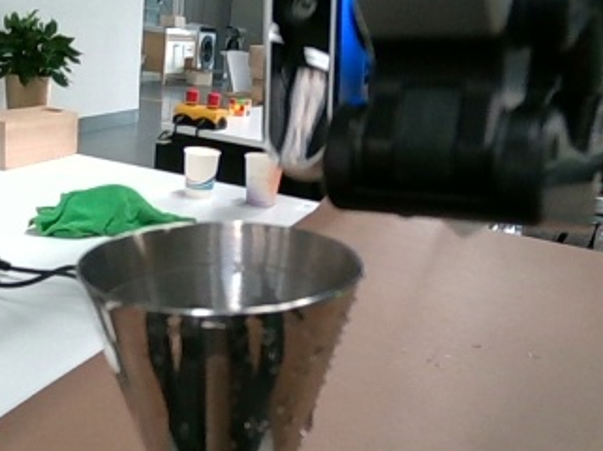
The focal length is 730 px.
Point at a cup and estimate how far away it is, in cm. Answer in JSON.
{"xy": [201, 158], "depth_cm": 133.4}
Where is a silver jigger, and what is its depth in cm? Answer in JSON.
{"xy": [222, 314], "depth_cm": 10.3}
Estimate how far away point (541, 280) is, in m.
1.089
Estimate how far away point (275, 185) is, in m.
1.363
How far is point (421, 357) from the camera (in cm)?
77.1
